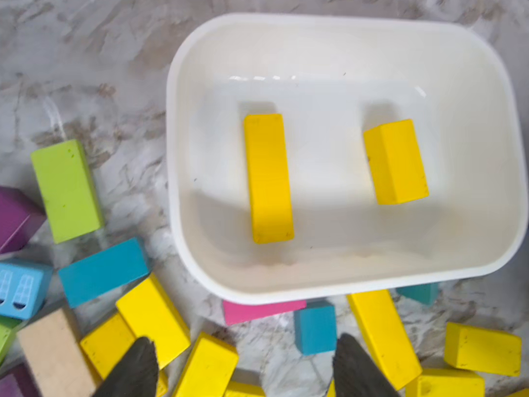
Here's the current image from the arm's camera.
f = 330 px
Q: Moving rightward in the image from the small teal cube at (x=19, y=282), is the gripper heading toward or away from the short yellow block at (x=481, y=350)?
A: Toward.
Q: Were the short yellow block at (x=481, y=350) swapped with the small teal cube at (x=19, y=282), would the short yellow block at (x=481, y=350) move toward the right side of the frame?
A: No.
